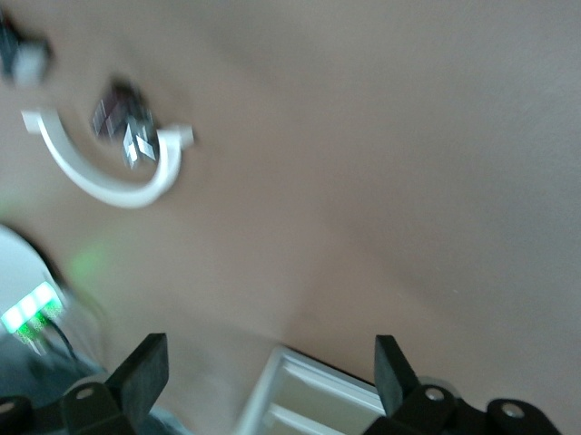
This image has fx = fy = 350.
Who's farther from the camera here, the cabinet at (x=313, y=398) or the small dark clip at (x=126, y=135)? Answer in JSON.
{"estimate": "cabinet"}
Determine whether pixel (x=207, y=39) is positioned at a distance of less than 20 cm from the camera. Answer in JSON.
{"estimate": false}
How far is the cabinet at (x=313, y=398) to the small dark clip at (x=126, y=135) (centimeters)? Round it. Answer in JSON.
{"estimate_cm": 41}
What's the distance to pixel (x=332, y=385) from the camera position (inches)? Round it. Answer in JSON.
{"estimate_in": 19}
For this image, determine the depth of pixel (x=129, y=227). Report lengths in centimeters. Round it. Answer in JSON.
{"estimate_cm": 46}
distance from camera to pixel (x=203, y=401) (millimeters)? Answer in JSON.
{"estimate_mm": 675}
